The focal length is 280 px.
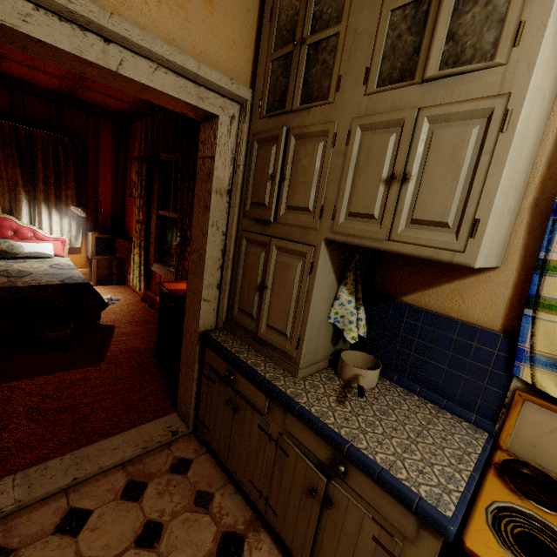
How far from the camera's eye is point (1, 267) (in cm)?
336

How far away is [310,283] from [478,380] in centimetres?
90

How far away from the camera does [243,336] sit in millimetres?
1771

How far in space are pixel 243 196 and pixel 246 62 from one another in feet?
2.47

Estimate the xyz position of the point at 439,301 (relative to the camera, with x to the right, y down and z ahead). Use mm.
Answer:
(824, 118, 1421)

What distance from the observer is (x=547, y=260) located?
108 centimetres

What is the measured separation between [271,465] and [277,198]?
1.56 metres

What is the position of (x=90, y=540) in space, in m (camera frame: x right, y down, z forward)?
(-0.89, 1.24, 1.32)

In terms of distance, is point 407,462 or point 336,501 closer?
point 407,462

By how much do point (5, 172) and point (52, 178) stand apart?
52 centimetres

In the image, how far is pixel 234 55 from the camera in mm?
1557

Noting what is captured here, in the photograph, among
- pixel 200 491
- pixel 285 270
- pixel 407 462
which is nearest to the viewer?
pixel 407 462

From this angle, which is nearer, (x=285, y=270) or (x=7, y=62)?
(x=285, y=270)

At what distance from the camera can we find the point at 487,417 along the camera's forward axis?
127 centimetres

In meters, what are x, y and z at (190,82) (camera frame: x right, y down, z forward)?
(-0.45, -1.01, 1.43)

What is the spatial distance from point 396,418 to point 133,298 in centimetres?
439

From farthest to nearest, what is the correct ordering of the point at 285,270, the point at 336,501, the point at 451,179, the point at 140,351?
the point at 140,351
the point at 285,270
the point at 336,501
the point at 451,179

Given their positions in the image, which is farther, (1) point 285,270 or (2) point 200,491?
(2) point 200,491

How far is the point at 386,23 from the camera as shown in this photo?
106cm

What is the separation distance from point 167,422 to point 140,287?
266 centimetres

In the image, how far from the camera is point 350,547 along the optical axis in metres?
1.08

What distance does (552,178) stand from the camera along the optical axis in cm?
111

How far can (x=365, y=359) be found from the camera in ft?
5.36
